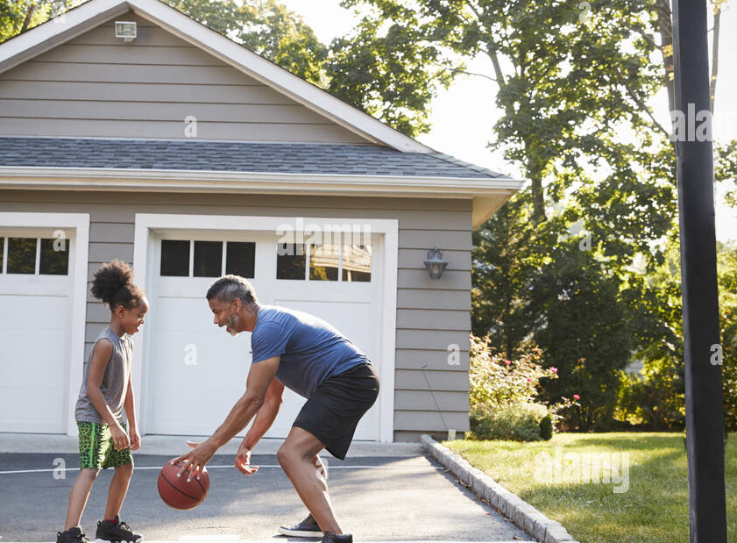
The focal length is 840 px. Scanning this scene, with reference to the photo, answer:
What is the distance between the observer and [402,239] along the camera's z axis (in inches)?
423

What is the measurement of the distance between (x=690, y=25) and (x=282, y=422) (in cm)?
760

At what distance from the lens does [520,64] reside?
69.8 ft

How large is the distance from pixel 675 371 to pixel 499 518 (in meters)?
14.0

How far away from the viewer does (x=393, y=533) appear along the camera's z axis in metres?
5.96

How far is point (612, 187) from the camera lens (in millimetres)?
19396

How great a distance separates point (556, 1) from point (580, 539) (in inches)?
668

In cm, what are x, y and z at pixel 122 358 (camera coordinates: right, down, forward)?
(-149, 53, 503)

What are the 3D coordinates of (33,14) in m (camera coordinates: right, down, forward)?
(-10.12, -7.76, 25.09)

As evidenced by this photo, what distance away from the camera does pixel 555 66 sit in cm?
2052

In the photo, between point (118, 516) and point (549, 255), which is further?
point (549, 255)

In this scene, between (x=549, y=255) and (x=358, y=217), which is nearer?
(x=358, y=217)

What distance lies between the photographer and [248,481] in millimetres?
8018

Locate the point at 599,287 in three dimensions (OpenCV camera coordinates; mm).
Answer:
(4924, 339, 18304)

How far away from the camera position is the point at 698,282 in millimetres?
4329

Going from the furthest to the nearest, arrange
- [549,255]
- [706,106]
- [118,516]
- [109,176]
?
[549,255] > [109,176] > [118,516] > [706,106]

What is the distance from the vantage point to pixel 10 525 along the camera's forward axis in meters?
5.93

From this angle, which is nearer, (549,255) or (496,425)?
(496,425)

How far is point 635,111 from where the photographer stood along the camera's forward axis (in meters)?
20.3

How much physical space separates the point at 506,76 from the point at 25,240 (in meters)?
13.9

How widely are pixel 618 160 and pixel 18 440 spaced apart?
14535mm

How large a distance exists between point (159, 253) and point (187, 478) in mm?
6310

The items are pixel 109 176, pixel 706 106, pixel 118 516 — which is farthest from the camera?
pixel 109 176
